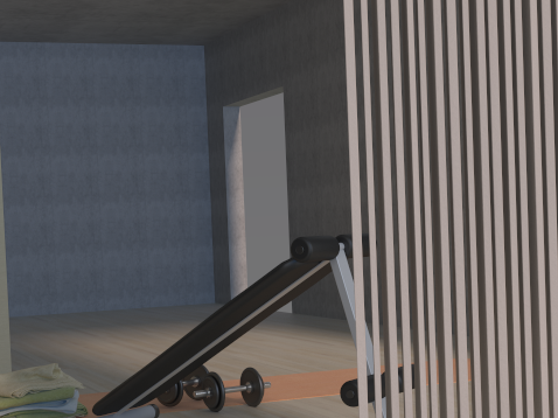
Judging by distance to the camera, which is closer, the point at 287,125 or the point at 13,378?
the point at 13,378

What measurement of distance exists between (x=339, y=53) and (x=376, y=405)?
6885mm

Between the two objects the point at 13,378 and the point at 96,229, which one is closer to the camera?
the point at 13,378

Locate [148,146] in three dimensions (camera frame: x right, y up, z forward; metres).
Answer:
(-1.37, 0.66, 10.89)

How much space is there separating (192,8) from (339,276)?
20.7ft

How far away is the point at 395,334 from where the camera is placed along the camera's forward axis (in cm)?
186

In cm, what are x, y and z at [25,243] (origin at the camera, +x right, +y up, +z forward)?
(-257, -34, 1029)

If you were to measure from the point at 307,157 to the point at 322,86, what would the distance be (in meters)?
0.64

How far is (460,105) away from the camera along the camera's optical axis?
7.07 metres

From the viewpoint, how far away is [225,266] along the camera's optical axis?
35.6 feet

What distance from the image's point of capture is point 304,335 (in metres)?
7.45

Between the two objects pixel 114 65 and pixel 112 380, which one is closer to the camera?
pixel 112 380

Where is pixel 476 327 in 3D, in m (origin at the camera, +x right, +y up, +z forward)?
(0.36, -0.22, 1.94)

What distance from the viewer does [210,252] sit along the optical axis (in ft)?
36.6

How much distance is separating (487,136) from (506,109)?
0.23 ft

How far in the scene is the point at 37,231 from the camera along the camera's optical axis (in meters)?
10.4

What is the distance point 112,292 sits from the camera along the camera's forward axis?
420 inches

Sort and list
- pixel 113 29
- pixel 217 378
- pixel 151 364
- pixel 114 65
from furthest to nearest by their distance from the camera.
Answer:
1. pixel 114 65
2. pixel 113 29
3. pixel 217 378
4. pixel 151 364

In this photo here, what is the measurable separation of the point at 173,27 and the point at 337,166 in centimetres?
256

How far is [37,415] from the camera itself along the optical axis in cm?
424

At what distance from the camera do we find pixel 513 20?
2017mm

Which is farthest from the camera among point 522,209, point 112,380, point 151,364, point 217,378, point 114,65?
point 114,65

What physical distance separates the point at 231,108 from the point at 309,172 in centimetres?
206
